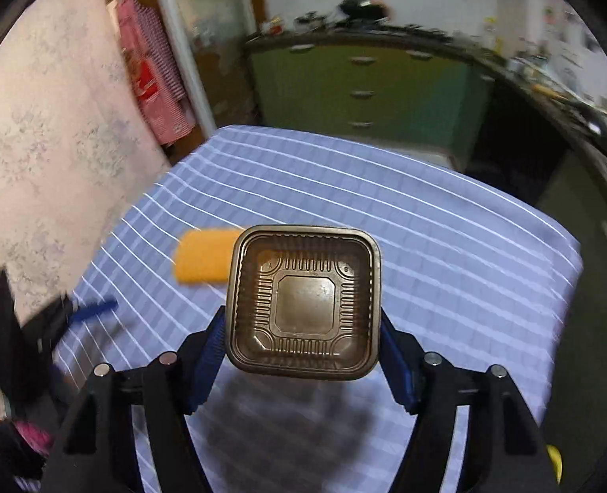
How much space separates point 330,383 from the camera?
0.609 ft

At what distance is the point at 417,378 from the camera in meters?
0.063

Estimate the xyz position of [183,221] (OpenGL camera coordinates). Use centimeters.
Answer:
(-16.9, 3.6, -31.3)

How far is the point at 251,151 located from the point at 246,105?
1.109m

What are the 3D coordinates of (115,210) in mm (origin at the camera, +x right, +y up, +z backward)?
(-822, 159, -820)

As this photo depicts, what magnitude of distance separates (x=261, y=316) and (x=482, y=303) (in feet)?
0.759

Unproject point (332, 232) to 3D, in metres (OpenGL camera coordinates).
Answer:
(0.014, 0.007, -0.113)

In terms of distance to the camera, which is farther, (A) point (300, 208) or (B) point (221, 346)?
(A) point (300, 208)

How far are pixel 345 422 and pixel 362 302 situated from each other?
135mm

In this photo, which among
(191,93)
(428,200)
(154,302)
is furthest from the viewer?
(191,93)

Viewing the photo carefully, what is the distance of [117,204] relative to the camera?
82.5 cm

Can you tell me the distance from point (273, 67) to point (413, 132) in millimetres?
945

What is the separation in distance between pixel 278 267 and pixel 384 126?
1.530 m

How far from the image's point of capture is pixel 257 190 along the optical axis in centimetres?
32.9

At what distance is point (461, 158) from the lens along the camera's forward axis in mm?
1195

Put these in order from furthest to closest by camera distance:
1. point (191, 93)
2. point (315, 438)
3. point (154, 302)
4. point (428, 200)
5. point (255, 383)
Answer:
point (191, 93)
point (428, 200)
point (154, 302)
point (255, 383)
point (315, 438)

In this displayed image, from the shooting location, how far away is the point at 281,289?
0.371ft

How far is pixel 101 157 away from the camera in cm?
67.8

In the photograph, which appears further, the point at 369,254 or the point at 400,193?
the point at 400,193

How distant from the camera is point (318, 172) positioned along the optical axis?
329 millimetres

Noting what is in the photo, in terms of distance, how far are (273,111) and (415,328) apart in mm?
1544

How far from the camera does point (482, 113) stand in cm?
84.7
